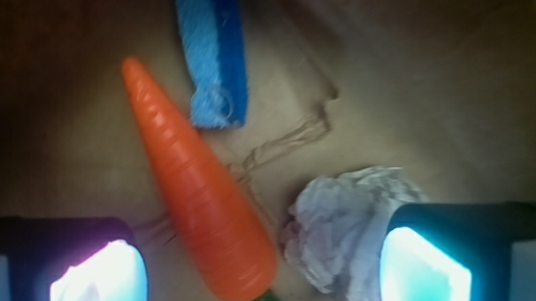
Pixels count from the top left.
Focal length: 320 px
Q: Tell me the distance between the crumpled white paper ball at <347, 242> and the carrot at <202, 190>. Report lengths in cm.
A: 5.2 centimetres.
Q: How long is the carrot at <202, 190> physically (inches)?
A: 3.7 inches.
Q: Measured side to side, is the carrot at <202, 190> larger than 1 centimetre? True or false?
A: True.
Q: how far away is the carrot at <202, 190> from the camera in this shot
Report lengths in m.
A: 0.106 metres.
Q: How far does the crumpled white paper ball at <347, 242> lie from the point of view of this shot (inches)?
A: 4.1 inches.
